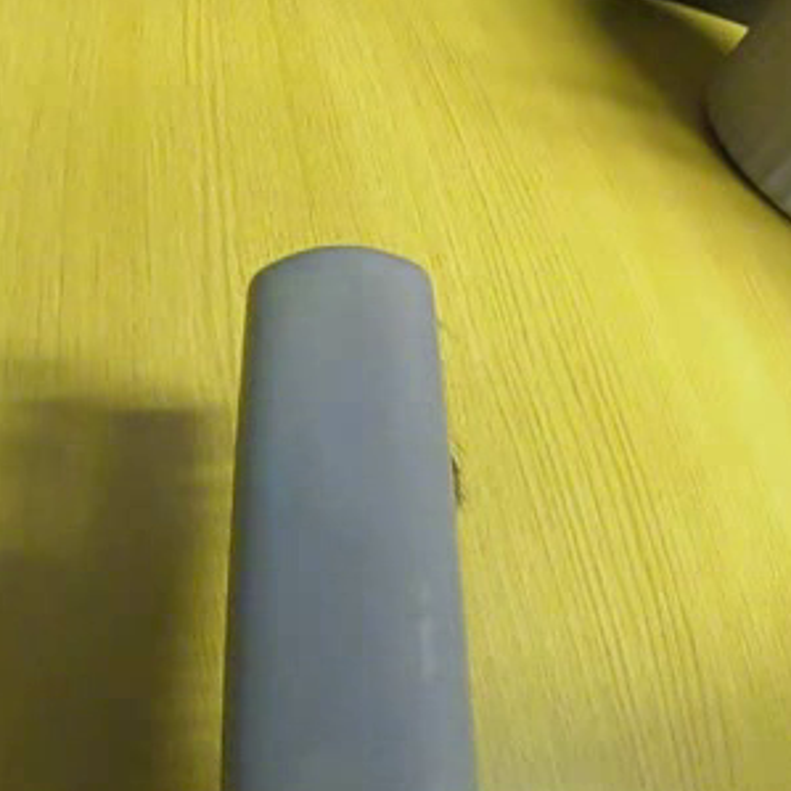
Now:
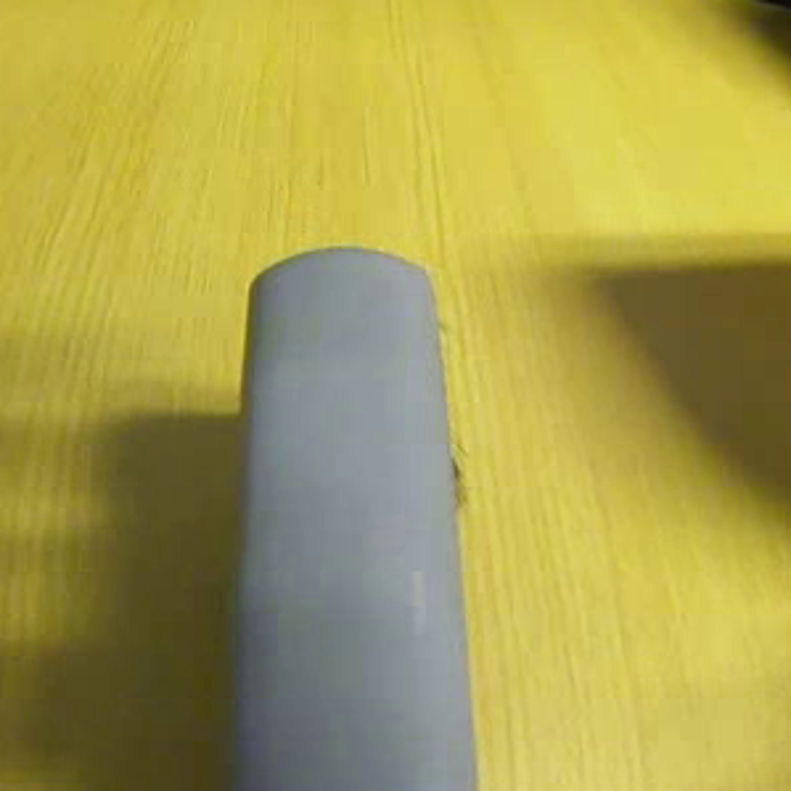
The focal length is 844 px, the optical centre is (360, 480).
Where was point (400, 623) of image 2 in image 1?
moved
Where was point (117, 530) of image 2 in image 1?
out of view
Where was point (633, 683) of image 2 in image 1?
out of view
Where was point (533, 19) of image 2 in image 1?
[344, 22]
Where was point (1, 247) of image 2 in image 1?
out of view
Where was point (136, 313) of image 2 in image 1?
out of view
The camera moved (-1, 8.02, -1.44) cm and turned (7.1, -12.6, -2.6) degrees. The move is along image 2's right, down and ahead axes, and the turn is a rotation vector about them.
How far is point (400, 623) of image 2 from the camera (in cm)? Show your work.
In image 1: it moved, so can't triangulate
Depth ≈ 12.1 cm
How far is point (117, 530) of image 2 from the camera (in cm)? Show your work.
In image 1: out of view, so can't triangulate
Depth ≈ 21.8 cm
